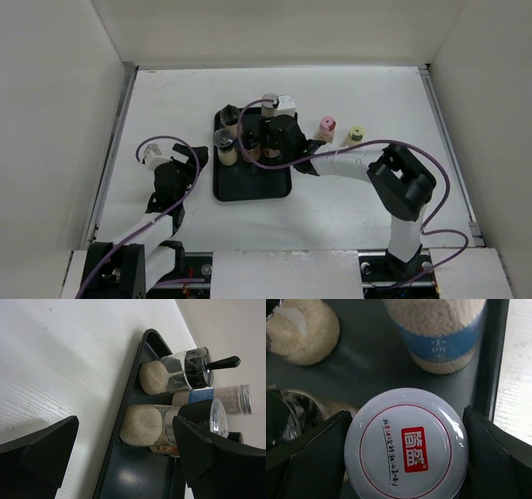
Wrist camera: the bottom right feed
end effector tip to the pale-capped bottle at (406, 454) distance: 26 mm
